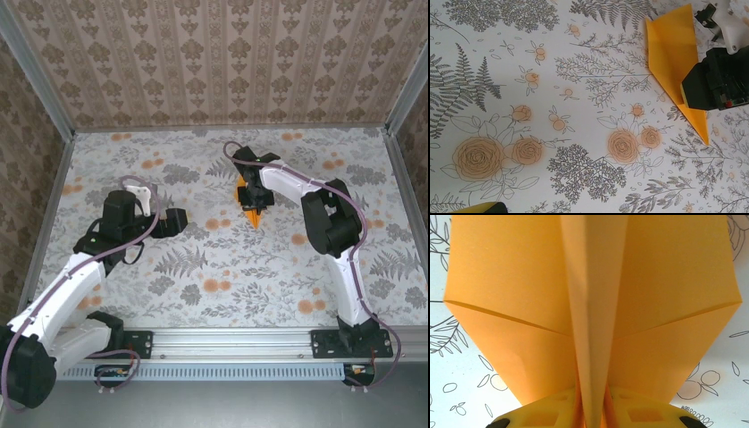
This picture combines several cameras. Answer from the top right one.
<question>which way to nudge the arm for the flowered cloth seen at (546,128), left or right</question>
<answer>In the photo, the flowered cloth seen at (546,128) is found to the left of the gripper.</answer>
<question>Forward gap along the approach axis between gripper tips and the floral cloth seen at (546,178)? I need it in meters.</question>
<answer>Depth-wise, along the approach, the floral cloth seen at (546,178) lies in front of the fingers by 0.122 m.</answer>
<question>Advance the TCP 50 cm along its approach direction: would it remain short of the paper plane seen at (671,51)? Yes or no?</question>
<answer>No.</answer>
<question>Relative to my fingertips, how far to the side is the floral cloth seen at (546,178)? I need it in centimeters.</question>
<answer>The side-to-side move that centers the gripper on the floral cloth seen at (546,178) is 7.8 cm left.</answer>
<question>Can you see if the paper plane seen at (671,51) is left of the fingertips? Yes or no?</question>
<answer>No.</answer>
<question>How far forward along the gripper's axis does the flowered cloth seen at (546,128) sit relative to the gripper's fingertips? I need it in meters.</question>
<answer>The axial distance from the jaws to the flowered cloth seen at (546,128) is 0.159 m.</answer>
